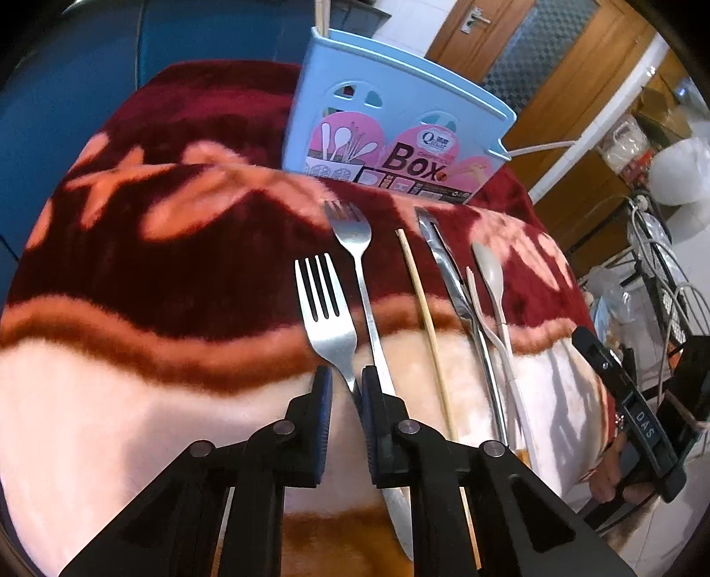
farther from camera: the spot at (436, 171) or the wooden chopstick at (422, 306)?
the spot at (436, 171)

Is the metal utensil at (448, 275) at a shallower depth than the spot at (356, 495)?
nope

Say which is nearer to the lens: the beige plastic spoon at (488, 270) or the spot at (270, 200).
the spot at (270, 200)

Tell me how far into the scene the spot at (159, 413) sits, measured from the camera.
roughly 0.090 m

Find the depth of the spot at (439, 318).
roughly 0.161 m

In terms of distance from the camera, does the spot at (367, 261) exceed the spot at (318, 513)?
yep

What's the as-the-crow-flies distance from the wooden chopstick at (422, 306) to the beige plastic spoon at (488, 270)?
roughly 0.082 m

